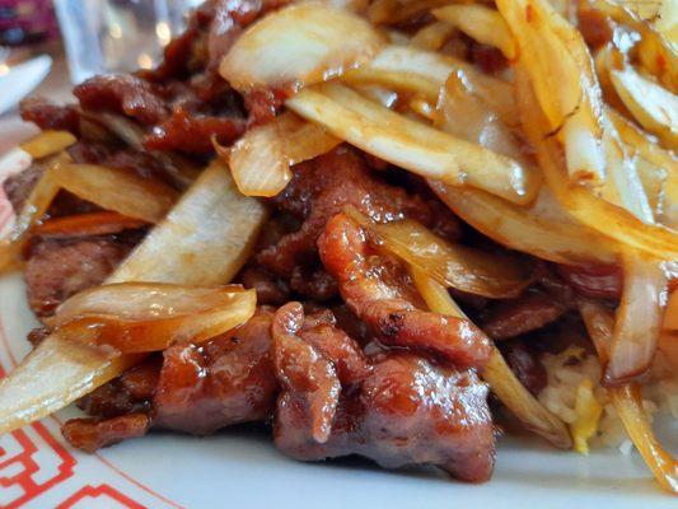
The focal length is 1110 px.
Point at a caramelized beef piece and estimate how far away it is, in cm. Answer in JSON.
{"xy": [378, 407], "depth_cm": 19.5}
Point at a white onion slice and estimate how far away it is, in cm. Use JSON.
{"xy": [411, 141], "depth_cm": 21.9}
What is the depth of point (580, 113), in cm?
21.0
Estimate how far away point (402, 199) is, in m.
0.226
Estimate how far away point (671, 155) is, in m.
0.221
